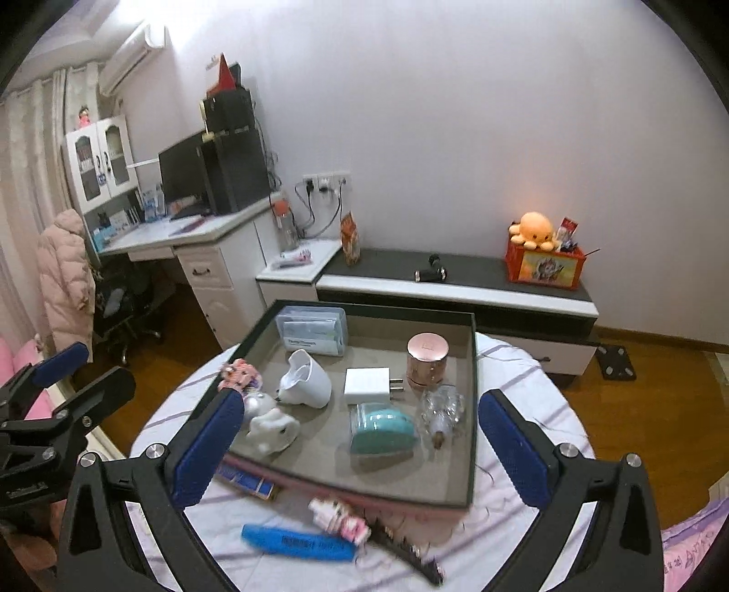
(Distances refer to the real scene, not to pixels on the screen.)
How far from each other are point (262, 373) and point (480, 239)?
3.811ft

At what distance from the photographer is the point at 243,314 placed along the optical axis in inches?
46.63

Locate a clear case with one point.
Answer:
[385, 431]

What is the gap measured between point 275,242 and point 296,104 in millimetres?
713

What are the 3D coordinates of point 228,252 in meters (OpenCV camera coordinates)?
(-0.536, -0.248, 1.045)

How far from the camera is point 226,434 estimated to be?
8.5cm

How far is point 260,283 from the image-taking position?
4.046 feet

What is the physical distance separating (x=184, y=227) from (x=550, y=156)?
1701 mm

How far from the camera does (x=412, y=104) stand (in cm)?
91.8

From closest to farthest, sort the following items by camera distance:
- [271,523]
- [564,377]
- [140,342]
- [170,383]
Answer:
1. [271,523]
2. [564,377]
3. [170,383]
4. [140,342]

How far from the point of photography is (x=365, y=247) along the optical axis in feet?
4.603

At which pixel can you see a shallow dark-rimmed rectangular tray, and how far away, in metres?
(469, 410), 0.255 metres

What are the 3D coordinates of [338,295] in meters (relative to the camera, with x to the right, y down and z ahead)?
(-0.086, -0.071, 1.146)

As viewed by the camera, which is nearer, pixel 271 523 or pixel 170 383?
pixel 271 523

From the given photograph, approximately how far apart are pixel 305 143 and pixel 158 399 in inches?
61.38

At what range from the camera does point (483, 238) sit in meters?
1.180

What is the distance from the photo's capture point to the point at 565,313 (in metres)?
0.845

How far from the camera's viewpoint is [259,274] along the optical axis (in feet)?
4.062

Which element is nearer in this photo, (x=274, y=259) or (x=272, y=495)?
(x=272, y=495)
